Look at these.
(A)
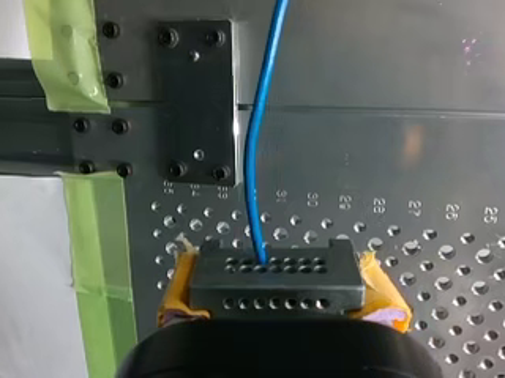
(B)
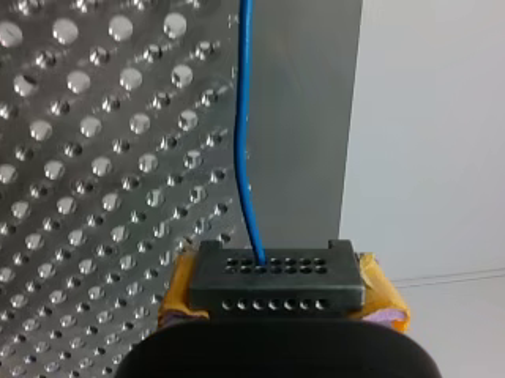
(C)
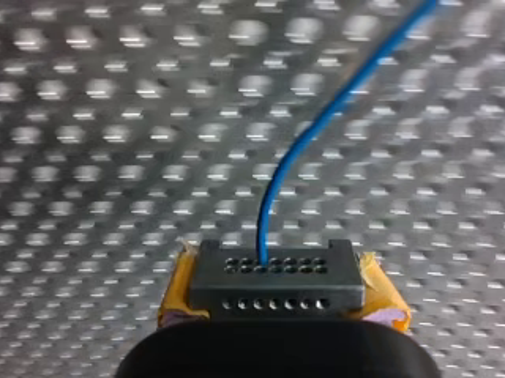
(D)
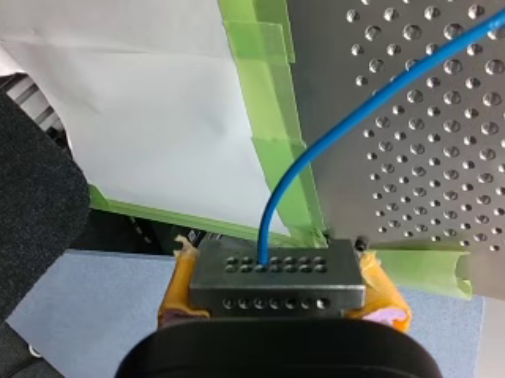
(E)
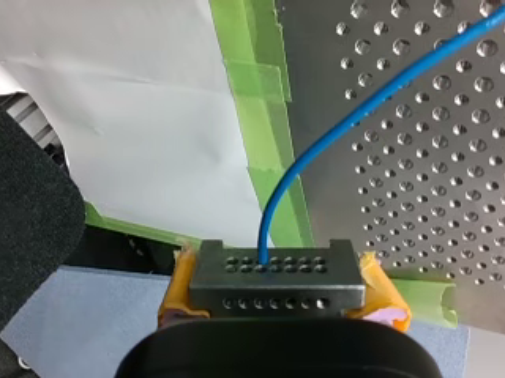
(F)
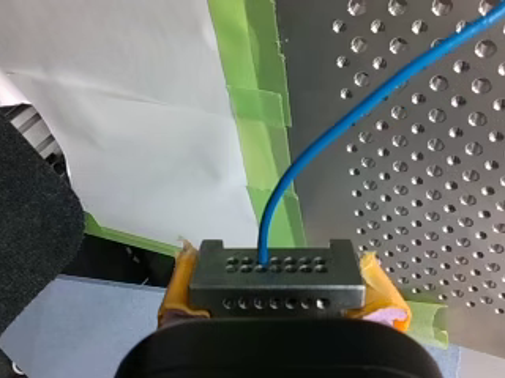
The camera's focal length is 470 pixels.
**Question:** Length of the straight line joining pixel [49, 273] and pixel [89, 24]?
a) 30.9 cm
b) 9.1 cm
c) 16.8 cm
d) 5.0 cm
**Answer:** a

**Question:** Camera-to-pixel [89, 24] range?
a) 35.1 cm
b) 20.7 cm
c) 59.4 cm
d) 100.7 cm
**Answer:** a

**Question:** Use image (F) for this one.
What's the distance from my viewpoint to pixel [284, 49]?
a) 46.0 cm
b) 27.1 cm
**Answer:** b

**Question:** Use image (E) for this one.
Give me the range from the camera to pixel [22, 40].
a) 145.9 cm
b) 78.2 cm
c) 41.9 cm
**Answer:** c

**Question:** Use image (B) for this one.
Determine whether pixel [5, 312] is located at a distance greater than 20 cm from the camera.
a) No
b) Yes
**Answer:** b

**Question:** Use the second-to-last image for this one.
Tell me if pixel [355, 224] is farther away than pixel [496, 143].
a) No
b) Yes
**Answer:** b

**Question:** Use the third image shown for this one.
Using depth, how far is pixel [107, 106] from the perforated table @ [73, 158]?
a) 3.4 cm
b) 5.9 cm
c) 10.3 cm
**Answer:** a

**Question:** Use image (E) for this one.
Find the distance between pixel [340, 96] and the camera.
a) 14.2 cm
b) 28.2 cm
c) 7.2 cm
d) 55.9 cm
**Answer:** b

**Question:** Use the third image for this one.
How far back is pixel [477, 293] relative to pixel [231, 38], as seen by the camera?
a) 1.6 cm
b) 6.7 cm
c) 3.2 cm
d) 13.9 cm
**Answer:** b

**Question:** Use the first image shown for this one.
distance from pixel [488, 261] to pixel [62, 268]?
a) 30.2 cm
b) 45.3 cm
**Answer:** a

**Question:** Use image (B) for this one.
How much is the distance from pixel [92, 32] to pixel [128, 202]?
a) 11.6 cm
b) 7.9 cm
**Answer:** b

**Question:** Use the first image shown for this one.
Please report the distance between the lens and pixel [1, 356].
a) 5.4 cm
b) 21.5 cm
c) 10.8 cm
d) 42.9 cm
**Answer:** d

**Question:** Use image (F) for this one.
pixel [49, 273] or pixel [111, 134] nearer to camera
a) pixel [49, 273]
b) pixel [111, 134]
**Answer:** b

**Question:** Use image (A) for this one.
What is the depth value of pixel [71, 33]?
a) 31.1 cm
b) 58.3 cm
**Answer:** a

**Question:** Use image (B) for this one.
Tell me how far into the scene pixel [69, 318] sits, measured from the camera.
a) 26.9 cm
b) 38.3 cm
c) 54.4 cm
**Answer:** a

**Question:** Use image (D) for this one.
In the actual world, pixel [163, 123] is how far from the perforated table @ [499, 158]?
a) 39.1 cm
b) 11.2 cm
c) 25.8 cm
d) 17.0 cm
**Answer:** c

